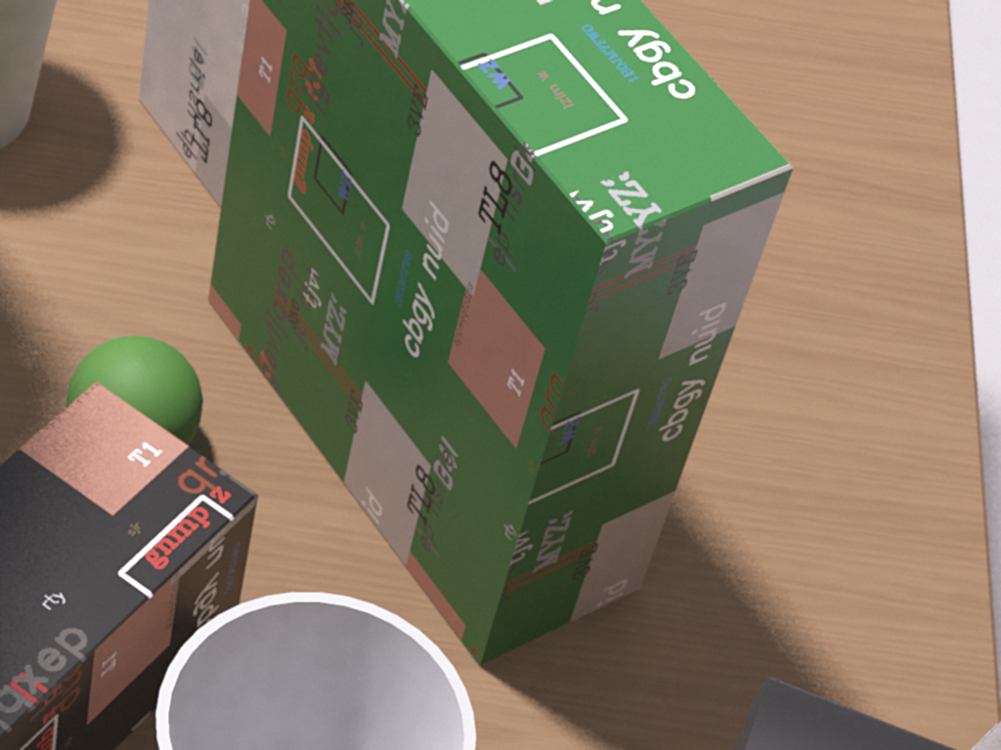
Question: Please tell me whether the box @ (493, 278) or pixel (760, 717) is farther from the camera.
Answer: The box @ (493, 278).

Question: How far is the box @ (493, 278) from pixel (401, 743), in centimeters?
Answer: Roughly 13.3 cm.

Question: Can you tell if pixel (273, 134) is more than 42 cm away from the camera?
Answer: Yes.

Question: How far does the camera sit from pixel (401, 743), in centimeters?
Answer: Roughly 78.1 cm.

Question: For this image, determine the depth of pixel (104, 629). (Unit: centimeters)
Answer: Roughly 76.4 cm.

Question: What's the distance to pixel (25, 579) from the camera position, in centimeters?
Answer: Roughly 77.0 cm.

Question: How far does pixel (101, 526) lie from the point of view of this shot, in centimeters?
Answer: Roughly 78.5 cm.

